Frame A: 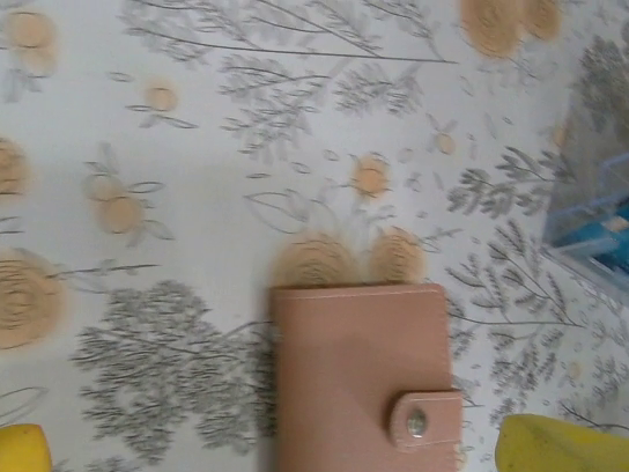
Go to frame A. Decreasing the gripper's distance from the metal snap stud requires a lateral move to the right.
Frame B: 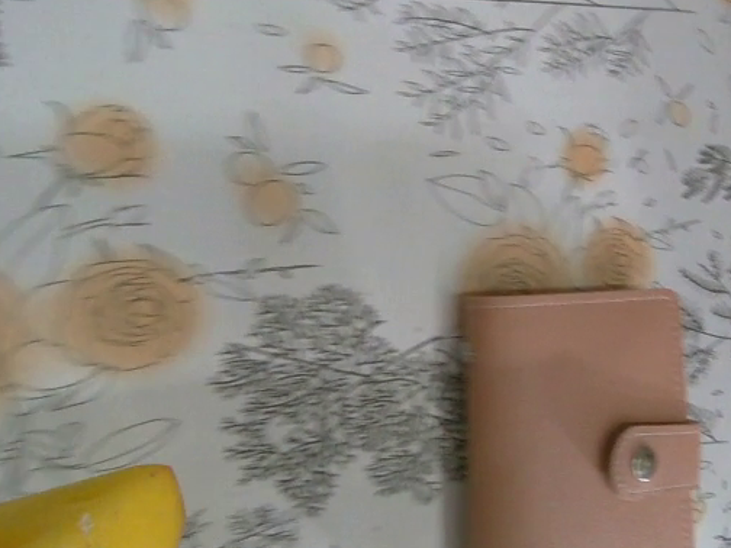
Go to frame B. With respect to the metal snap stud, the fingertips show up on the left side of the frame.
